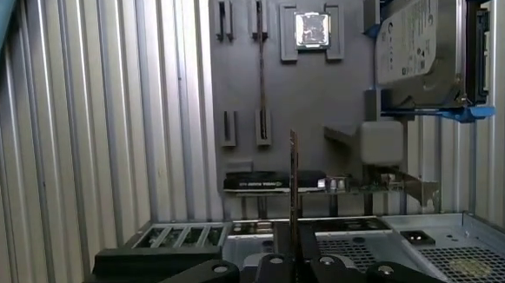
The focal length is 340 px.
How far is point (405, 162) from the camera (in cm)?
37.7
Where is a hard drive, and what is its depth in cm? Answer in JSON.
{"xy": [429, 45], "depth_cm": 25.0}
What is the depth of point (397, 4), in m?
0.30
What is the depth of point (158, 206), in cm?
37.4
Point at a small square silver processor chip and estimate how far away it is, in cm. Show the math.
Location: (312, 25)
Edge pixels: (312, 12), (312, 49)
Size in pixels = 49 - 12 = 37 px
Real size ≈ 3.6 cm
Depth = focal length · real size / size in pixels = 340 · 3.6 / 37 = 33.1 cm
